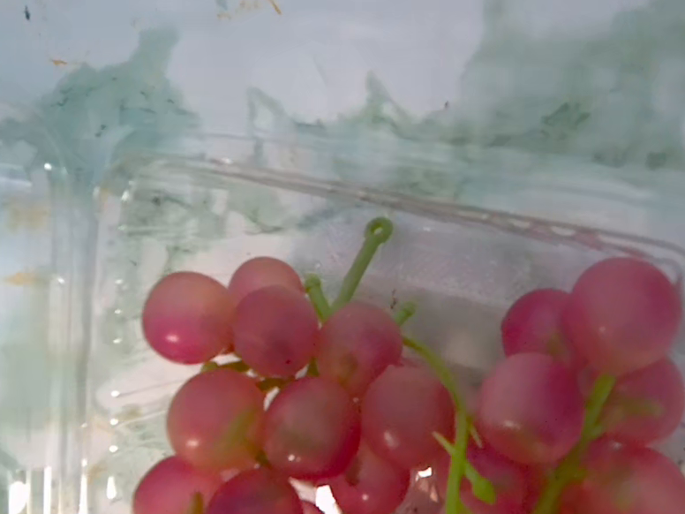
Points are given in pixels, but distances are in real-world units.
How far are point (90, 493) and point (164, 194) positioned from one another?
0.111m

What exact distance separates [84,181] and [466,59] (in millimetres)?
140

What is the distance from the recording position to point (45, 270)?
22.8cm

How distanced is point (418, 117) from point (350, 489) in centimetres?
8.2

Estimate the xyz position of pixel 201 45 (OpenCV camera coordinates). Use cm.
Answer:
(-4.0, -5.7, 18.1)

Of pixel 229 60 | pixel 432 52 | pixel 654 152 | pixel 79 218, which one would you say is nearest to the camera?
pixel 654 152

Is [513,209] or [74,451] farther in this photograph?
[74,451]

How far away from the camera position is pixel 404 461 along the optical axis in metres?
0.105

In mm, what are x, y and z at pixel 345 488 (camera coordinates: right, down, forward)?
(1, 42, 112)

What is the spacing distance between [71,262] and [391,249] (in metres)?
0.129

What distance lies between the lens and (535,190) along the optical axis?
0.426 ft

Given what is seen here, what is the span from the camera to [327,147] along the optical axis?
6.25 inches

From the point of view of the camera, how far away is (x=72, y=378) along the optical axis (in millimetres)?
223

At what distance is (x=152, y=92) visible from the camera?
0.193 metres

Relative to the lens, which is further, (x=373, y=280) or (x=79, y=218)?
(x=79, y=218)

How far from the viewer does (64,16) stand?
0.214m

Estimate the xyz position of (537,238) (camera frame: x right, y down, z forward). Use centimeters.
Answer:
(4.4, -0.4, 13.0)

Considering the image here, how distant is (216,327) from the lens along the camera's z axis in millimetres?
122

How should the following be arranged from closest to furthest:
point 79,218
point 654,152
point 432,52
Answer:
point 654,152
point 432,52
point 79,218

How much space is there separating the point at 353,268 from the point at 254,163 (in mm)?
42

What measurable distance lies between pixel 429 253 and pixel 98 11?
0.454 feet

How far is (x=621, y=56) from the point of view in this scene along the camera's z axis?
0.394ft
